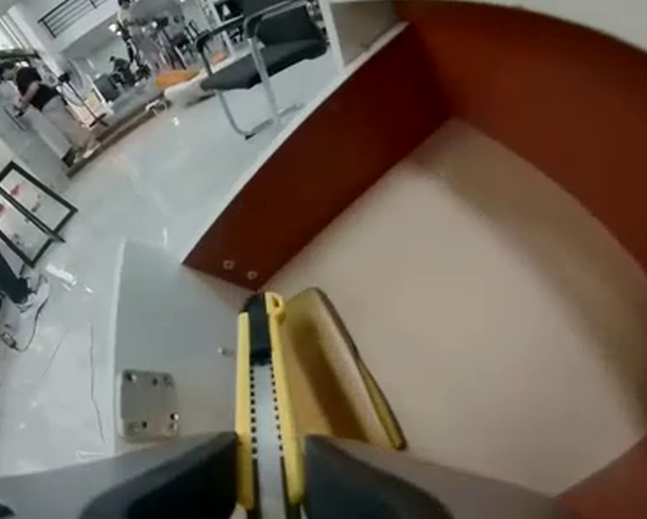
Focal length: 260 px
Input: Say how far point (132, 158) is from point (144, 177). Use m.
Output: My estimate is 0.775 metres.
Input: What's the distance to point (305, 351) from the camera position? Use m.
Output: It's about 0.218 metres away.
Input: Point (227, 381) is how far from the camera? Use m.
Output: Its depth is about 0.185 metres.
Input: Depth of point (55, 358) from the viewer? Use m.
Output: About 0.857 metres from the camera.
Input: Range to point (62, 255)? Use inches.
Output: Depth: 57.7 inches.
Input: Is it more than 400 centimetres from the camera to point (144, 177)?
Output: No
